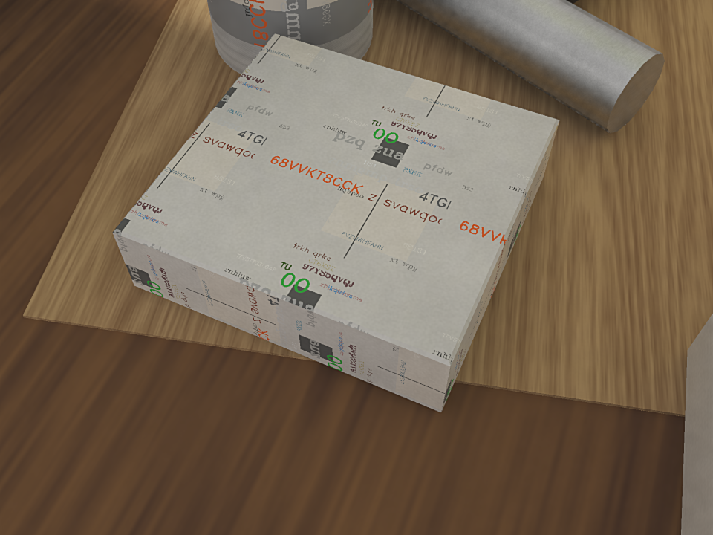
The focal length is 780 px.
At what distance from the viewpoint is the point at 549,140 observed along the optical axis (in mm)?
210

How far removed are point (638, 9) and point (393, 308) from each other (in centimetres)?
17.3

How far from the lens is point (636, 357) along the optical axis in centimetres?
19.9

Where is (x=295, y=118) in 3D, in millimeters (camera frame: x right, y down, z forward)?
(-17, -41, 214)

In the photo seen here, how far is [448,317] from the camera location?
0.581 ft

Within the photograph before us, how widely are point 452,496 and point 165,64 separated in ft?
0.56

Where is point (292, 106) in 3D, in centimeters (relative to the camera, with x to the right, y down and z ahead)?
(-1.8, -4.5, 21.7)

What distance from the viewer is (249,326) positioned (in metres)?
0.20

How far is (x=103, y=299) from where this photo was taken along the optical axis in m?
0.21

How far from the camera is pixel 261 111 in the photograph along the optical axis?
0.709ft

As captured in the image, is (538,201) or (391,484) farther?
(538,201)

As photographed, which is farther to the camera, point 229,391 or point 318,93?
point 318,93

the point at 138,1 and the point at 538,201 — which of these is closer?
the point at 538,201

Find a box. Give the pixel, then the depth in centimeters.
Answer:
(343, 214), 19.5 centimeters

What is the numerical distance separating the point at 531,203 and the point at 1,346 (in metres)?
0.15

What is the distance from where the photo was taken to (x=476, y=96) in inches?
8.63

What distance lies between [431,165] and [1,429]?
4.92 inches

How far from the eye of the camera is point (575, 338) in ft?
0.66
